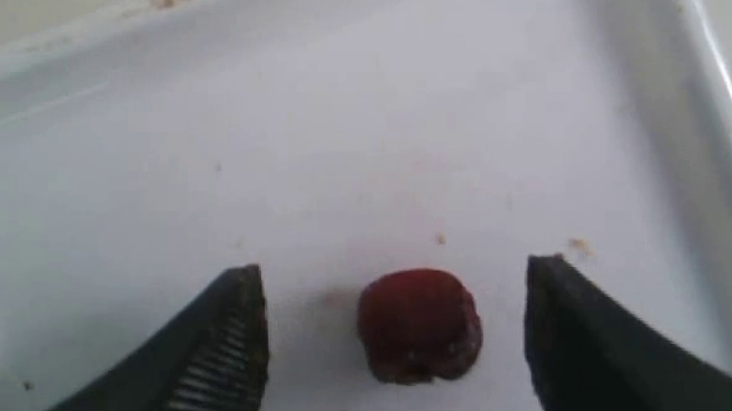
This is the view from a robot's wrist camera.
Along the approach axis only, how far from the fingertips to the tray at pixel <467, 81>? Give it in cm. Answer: 4.2 centimeters
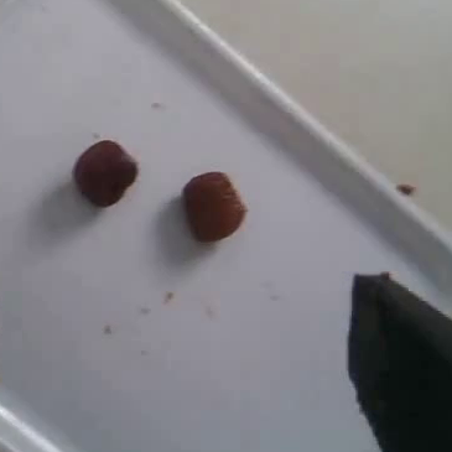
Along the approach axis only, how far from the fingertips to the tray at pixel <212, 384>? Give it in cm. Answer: 11.2 centimeters
